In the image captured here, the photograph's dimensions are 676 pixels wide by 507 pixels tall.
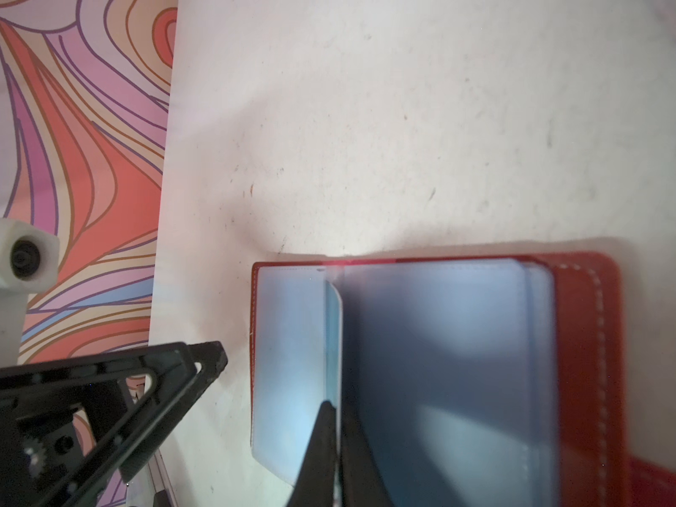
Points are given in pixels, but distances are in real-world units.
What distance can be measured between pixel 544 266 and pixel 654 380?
0.028 metres

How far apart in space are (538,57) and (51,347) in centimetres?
59.5

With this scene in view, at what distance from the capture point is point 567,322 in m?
0.066

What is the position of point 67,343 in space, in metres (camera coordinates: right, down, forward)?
(-0.400, 0.124, 0.412)

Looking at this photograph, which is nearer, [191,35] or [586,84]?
[586,84]

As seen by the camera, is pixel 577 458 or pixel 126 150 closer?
pixel 577 458

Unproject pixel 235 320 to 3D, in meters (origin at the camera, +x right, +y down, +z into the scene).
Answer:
(-0.075, 0.045, 0.205)

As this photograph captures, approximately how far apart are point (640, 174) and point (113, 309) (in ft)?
1.874

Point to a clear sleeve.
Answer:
(427, 351)

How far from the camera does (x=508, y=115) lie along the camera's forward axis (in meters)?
0.080

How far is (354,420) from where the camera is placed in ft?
0.264

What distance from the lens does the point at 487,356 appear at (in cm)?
7.5

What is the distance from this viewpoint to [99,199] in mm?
418

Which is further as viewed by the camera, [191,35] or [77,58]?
[77,58]

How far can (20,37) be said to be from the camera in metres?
0.352

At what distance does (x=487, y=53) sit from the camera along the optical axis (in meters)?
0.085

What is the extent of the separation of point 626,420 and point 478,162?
0.066 meters

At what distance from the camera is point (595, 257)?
6.5 centimetres
